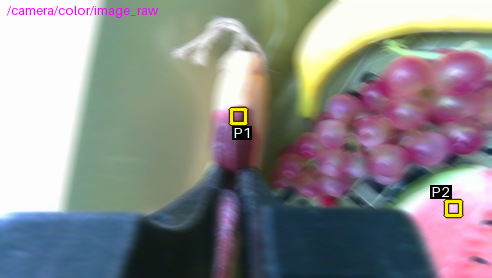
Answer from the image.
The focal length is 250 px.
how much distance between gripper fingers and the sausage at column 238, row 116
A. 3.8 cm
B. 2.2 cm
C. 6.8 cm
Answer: A
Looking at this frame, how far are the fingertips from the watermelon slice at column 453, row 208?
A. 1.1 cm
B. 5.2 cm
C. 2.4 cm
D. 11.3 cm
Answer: D
